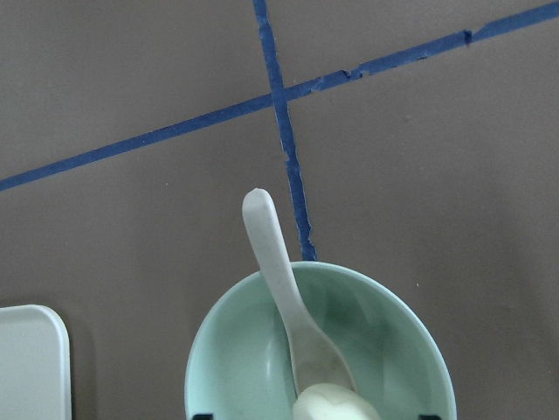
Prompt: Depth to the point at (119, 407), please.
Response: Roughly 296 mm.

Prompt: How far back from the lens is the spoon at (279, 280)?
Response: The spoon at (279, 280) sits about 220 mm away.

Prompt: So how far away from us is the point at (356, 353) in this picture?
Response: I'd estimate 238 mm.

